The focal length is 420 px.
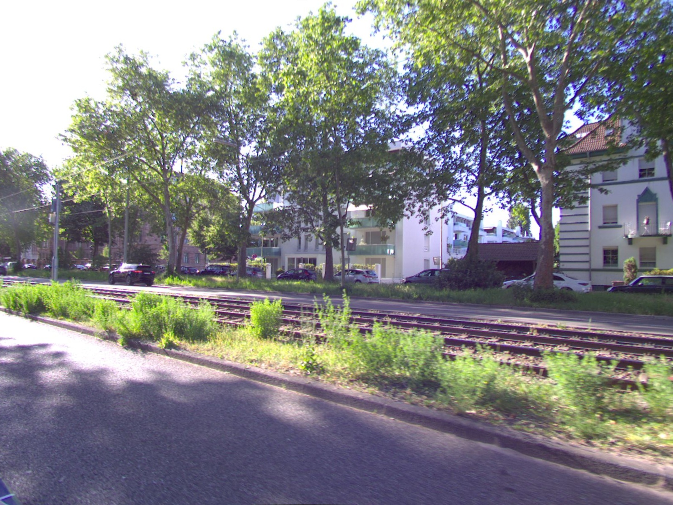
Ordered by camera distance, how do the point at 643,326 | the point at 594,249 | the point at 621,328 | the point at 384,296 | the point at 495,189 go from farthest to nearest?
the point at 594,249 > the point at 495,189 > the point at 384,296 > the point at 643,326 > the point at 621,328

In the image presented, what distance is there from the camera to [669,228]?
32392 millimetres

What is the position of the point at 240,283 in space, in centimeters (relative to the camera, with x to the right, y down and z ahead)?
(-707, 219, 3045)

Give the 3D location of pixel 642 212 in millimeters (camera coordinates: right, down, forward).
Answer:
(23004, -2933, 33467)

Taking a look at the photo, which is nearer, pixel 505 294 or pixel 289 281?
pixel 505 294

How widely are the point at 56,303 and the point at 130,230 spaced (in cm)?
4364

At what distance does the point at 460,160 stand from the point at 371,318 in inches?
733

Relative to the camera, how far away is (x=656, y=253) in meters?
33.0

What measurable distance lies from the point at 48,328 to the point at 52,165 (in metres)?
61.7

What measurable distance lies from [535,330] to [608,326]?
2.15 metres

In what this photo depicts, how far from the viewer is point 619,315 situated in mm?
14882

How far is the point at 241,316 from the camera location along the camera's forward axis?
1197 cm

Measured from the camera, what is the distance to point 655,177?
108 feet

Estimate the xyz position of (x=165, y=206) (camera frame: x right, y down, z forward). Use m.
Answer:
(-17.63, -4.57, 41.94)

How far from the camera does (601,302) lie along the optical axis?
17.1 metres

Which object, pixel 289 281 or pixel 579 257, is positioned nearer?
pixel 289 281

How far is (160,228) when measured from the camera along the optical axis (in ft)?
149

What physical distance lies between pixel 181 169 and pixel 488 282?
3394 cm

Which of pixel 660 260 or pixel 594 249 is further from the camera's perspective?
pixel 594 249

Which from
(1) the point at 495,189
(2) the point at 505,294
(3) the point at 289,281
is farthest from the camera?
(3) the point at 289,281

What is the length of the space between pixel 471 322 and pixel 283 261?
45.0m

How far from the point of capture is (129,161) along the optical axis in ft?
98.3

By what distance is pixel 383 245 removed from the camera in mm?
44357
